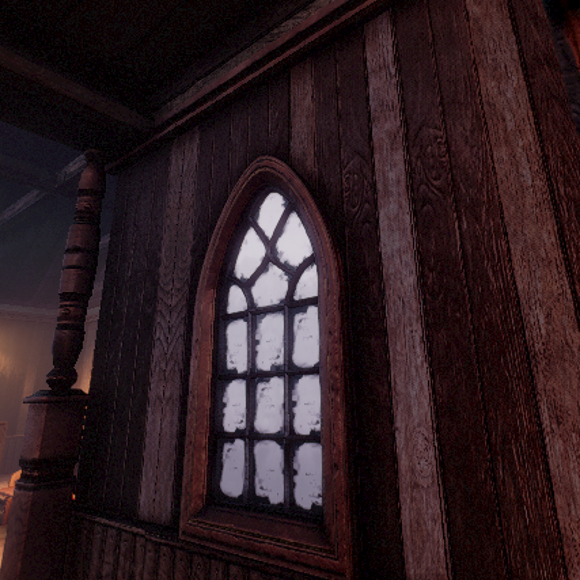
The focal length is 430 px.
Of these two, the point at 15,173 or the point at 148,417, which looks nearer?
the point at 148,417

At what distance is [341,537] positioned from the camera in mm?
1994

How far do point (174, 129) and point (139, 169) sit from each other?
2.22ft

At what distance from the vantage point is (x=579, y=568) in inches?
57.5

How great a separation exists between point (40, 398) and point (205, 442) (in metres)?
1.43

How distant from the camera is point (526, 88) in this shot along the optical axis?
69.3 inches

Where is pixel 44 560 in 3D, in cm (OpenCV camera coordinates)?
(-162, 178, 329)

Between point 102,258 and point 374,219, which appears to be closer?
point 374,219

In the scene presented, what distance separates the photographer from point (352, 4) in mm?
2486

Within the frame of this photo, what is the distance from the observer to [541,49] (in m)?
1.74

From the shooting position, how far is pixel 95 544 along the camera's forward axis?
3366mm

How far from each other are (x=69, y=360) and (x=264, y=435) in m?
1.93

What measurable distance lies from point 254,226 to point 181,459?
61.0 inches

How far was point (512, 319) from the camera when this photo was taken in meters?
1.69

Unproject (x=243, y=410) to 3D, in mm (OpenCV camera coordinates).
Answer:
(-475, 1271, 4919)

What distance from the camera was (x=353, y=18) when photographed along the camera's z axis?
2.44 meters

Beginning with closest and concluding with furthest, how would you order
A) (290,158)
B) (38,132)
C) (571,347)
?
(571,347)
(290,158)
(38,132)

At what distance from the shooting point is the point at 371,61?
2.39m

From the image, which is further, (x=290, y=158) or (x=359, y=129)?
(x=290, y=158)

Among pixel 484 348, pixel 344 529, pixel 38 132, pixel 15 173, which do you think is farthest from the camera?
pixel 15 173

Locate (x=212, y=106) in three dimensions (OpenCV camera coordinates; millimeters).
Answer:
(-597, -1436, 3312)

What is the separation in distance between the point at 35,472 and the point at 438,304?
9.93ft

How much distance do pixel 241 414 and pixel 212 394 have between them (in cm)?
217
